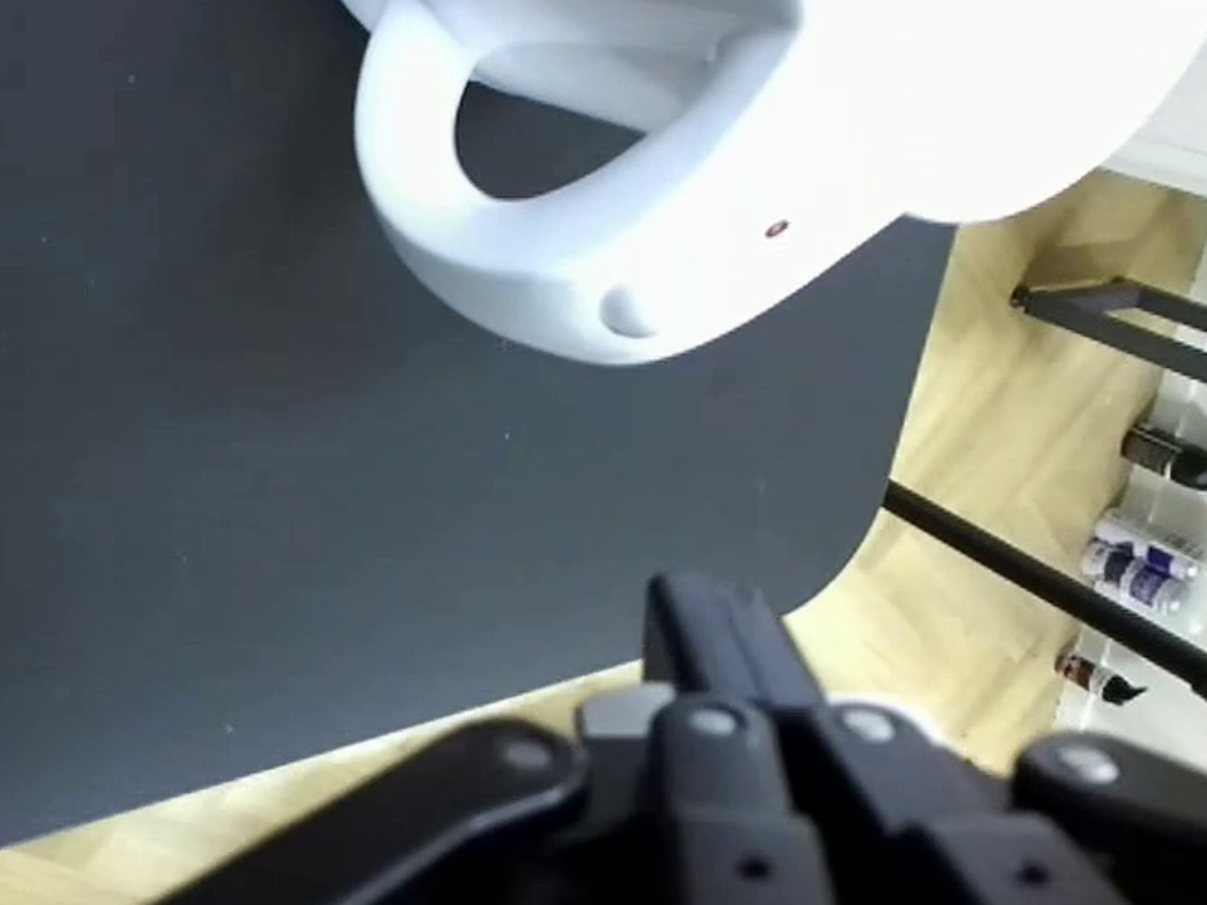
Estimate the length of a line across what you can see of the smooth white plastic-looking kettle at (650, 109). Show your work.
Actual size ≈ 16.5 cm
Endpoints: (356, 109), (1154, 109)
Size in the image = 1154 - 356 = 798 px
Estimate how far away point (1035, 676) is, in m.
2.524
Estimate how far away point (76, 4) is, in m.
0.320
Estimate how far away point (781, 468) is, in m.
0.545
